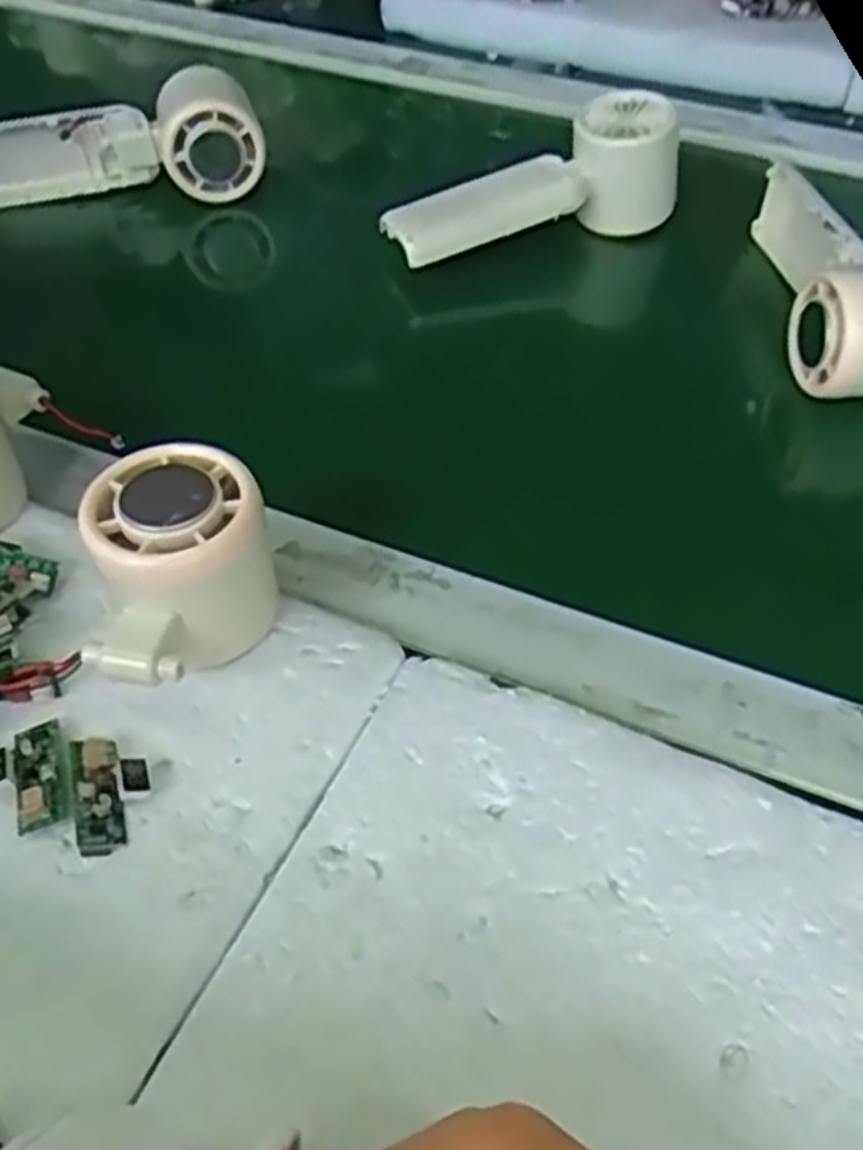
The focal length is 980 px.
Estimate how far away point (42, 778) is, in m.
0.297
